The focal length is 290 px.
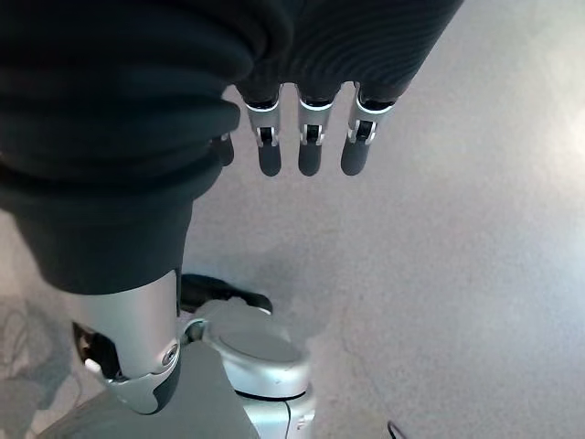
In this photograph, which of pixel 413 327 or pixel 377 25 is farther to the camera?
pixel 413 327

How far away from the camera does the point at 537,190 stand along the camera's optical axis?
61.3 cm

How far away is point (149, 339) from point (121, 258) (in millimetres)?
33

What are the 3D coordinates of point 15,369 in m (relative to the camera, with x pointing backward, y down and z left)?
(-0.509, 0.240, 0.470)

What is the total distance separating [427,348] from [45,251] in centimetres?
64.6

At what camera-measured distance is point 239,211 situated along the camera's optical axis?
0.591m

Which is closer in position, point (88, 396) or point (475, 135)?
point (88, 396)

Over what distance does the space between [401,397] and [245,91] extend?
622 mm

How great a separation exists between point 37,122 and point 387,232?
0.604 metres

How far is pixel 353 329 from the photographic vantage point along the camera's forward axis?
566mm

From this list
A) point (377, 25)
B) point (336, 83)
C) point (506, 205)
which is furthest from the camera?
point (506, 205)

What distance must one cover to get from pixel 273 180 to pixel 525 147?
55.2 cm

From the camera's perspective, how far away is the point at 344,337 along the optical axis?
0.564 metres

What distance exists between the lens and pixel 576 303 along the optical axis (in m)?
0.584

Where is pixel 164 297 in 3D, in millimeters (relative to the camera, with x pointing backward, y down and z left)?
(-83, 18, 33)

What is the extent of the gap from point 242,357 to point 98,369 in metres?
0.172

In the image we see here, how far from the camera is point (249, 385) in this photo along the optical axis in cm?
24.0

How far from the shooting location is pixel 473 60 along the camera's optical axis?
0.647 meters

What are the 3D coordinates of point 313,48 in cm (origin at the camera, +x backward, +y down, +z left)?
(-7.7, -4.9, -0.9)

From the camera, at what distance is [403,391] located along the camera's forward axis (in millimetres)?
554

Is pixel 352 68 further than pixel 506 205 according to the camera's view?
No

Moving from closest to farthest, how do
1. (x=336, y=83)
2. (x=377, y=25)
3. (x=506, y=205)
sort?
(x=377, y=25)
(x=336, y=83)
(x=506, y=205)

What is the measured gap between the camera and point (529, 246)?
0.596 meters
